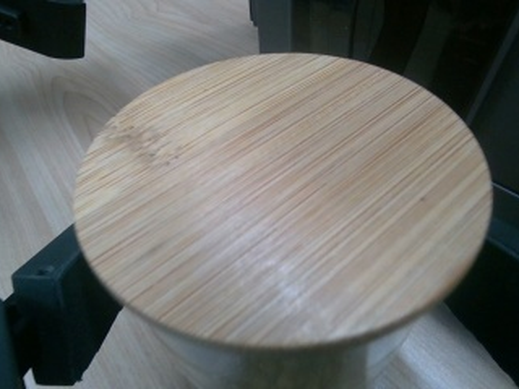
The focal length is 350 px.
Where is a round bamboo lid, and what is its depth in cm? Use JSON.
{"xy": [281, 195], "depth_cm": 6.2}
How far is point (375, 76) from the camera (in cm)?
8.3
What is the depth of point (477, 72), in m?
0.13
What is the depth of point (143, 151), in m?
0.07
